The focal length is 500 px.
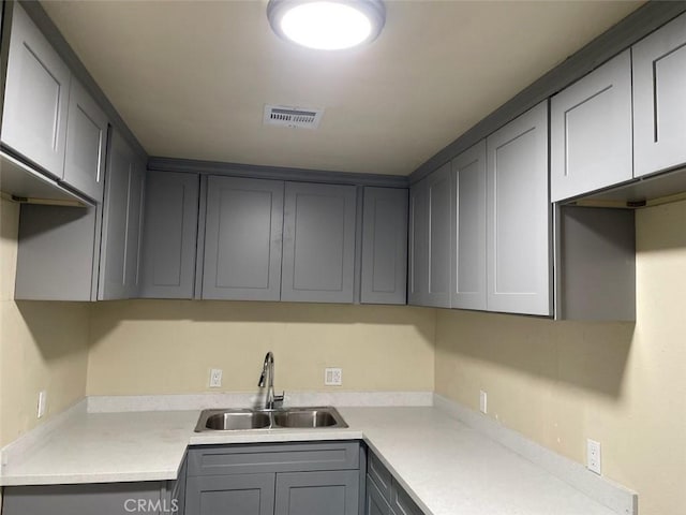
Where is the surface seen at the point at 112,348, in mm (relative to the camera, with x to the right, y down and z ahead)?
(-1355, 531, 2908)

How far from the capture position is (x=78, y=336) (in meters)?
2.69

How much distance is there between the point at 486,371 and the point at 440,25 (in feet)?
5.88

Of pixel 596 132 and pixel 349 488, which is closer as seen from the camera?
pixel 596 132

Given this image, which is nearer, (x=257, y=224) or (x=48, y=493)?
(x=48, y=493)

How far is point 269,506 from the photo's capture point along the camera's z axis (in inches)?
95.9

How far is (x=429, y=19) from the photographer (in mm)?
1349

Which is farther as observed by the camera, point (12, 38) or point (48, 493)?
point (48, 493)

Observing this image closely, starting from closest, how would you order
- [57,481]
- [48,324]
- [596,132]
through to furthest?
[596,132] → [57,481] → [48,324]

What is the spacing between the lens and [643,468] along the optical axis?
155 centimetres

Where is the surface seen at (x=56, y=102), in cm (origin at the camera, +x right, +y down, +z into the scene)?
(-88, -47, 151)

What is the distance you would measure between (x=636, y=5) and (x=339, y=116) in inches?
43.9

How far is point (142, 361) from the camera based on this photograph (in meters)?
2.94

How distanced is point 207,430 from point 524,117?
2.04 m

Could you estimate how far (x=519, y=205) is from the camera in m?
1.81

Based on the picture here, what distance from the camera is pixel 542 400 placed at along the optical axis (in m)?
2.07

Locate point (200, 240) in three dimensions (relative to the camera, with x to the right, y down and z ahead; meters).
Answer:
(-0.81, -0.09, 2.81)

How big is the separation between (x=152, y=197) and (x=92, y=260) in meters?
0.87

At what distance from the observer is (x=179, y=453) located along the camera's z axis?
215cm

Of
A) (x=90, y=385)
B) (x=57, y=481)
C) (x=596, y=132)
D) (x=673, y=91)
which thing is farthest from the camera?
(x=90, y=385)

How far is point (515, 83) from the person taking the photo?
1738 mm

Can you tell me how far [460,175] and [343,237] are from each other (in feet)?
2.90

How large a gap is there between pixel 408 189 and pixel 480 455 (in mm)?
1568
